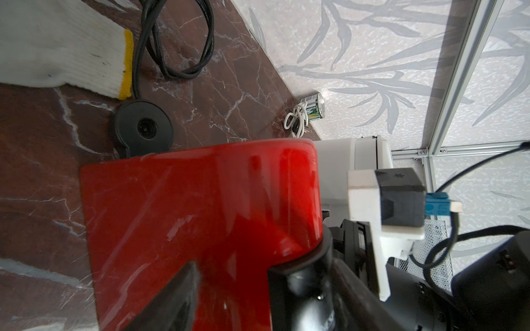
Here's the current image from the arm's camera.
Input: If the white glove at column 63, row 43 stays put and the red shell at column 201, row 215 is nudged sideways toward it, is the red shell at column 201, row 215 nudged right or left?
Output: left
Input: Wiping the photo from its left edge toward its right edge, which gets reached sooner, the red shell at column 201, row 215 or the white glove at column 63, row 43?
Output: the white glove
